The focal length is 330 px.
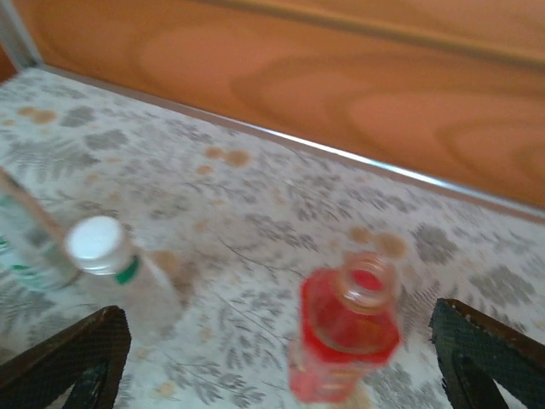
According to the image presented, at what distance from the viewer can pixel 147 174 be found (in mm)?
500

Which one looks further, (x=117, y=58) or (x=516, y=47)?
(x=117, y=58)

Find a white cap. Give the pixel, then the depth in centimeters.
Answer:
[96,239], 23.9 centimeters

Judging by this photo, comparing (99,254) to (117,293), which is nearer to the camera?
(99,254)

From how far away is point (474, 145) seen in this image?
0.47 metres

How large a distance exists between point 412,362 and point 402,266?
4.48 inches

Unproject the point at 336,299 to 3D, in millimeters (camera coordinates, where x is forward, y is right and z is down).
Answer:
(185, 35, 51)

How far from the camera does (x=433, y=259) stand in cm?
42.0

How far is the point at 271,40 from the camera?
19.00 inches

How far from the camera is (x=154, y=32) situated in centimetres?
55.3

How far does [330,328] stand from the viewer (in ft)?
0.61

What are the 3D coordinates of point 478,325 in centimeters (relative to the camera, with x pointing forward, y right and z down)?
(7.4, 4.6, 2.6)

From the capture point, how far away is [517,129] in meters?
0.43

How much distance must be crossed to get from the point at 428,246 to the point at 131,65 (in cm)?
60.4

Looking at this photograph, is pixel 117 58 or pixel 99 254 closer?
pixel 99 254

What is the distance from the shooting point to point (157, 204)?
46.5 cm

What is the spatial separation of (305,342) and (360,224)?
27.8cm

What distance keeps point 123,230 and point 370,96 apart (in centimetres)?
39.0
